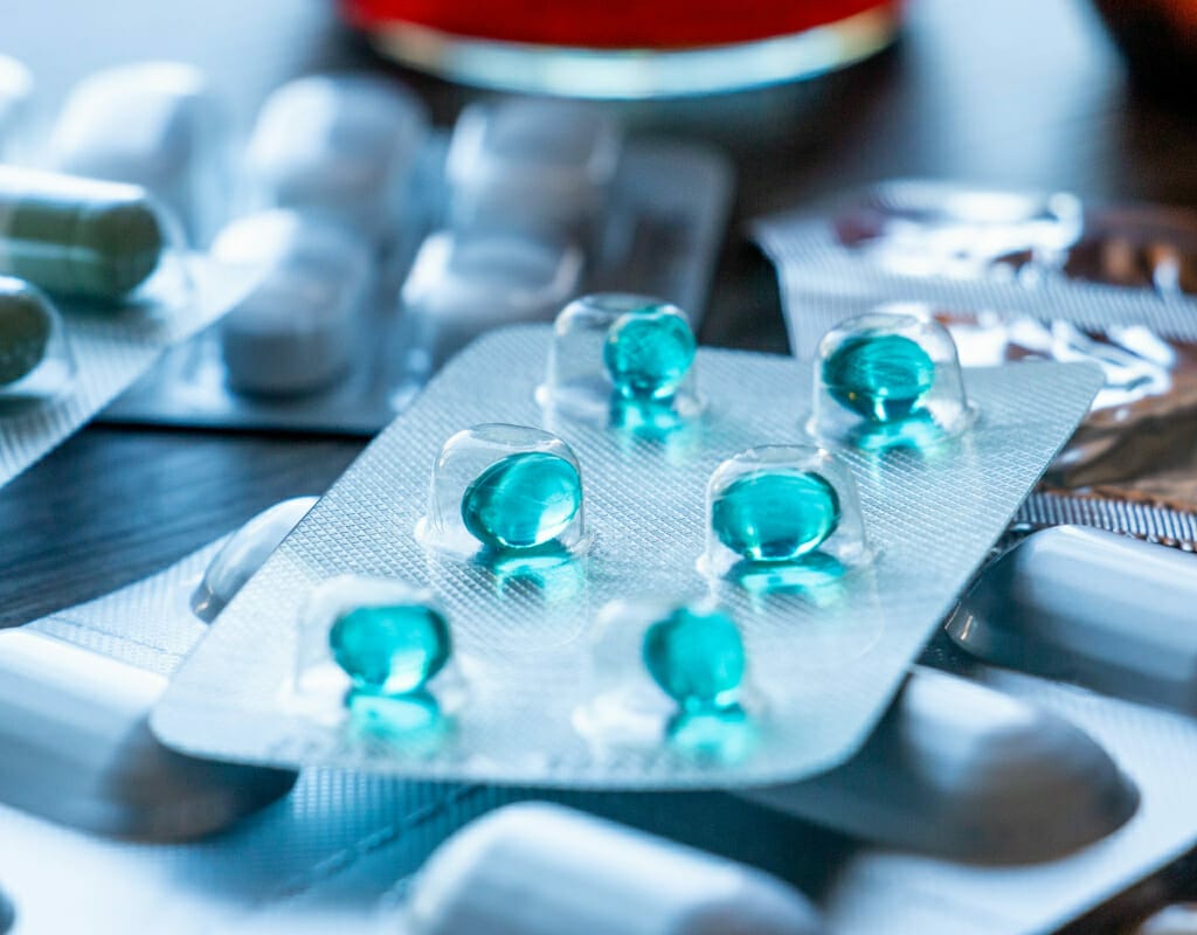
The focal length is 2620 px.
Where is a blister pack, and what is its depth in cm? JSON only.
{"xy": [613, 577], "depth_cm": 18.8}
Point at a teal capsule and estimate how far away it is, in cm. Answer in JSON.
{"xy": [776, 513], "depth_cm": 18.6}
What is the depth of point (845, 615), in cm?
18.0
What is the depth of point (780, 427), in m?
0.212
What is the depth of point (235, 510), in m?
0.228
